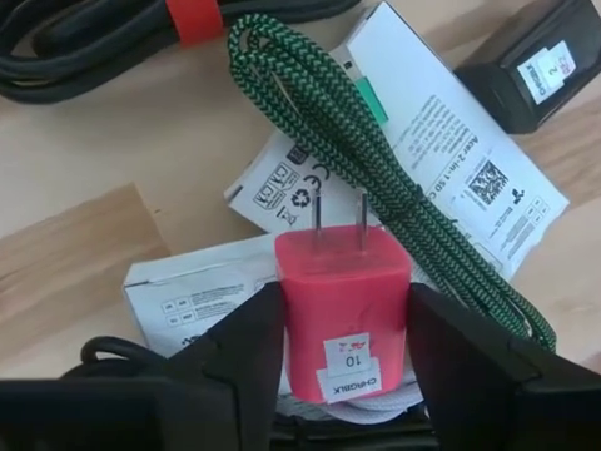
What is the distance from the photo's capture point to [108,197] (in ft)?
0.460

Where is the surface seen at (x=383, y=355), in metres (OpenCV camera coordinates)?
(0.021, 0.033, 0.102)

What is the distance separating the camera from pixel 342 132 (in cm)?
11.9

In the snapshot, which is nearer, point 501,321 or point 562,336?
point 501,321

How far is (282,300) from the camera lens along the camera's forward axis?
0.095 m

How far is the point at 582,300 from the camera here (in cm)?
20.5

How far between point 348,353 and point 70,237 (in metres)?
0.103

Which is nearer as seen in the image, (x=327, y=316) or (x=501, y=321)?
(x=327, y=316)

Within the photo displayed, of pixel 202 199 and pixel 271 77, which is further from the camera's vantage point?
pixel 202 199

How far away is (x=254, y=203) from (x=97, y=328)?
76 mm

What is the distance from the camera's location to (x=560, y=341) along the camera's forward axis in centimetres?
20.7

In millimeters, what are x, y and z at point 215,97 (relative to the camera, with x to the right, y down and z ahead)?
(-29, -44, 141)

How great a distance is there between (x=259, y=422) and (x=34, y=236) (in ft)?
0.353

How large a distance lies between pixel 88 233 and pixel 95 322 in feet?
0.110

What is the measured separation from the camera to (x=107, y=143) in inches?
5.36

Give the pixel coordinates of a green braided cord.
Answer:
(337,138)

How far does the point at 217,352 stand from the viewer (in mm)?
67

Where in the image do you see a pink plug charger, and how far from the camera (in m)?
(341, 313), 0.096 m

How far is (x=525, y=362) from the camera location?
0.063 meters
